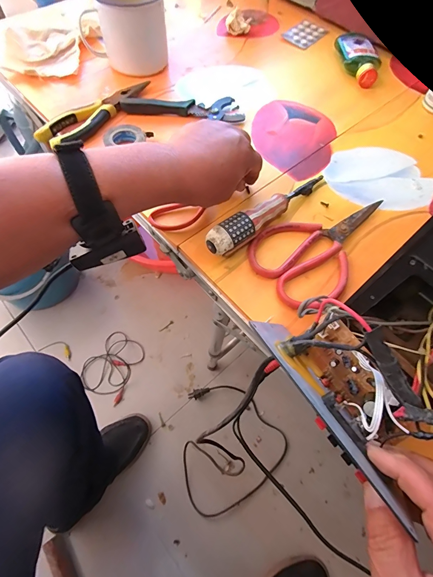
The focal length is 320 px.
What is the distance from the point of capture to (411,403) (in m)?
0.21

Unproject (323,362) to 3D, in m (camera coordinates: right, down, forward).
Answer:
(0.096, 0.066, 0.284)

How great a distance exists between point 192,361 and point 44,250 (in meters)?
0.64

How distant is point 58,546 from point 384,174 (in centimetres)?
87.8

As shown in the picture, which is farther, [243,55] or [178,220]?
[243,55]

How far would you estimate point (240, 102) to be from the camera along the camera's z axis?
484mm

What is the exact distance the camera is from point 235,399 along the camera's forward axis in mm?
802

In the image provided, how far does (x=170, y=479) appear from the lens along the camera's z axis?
723 millimetres

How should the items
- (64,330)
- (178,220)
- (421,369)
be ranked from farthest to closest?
1. (64,330)
2. (178,220)
3. (421,369)

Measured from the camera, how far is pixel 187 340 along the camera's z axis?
2.873 feet

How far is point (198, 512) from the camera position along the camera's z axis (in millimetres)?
694

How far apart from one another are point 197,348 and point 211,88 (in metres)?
0.60

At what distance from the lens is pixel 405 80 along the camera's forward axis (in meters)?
0.52

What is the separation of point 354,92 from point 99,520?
94.0 centimetres

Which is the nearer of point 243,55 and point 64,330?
point 243,55

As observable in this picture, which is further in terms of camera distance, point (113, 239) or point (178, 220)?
point (178, 220)

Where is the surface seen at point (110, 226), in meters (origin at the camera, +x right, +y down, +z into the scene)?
(-0.090, -0.053, 0.270)

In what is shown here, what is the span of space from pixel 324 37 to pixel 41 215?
24.65 inches

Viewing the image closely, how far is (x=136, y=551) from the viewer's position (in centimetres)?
65.1

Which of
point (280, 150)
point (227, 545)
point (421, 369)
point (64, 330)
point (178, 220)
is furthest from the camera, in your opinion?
point (64, 330)

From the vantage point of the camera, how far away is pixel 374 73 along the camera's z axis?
49.1cm

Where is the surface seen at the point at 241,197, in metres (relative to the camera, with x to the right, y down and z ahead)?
(0.032, -0.114, 0.398)

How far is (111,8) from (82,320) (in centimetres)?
70.5
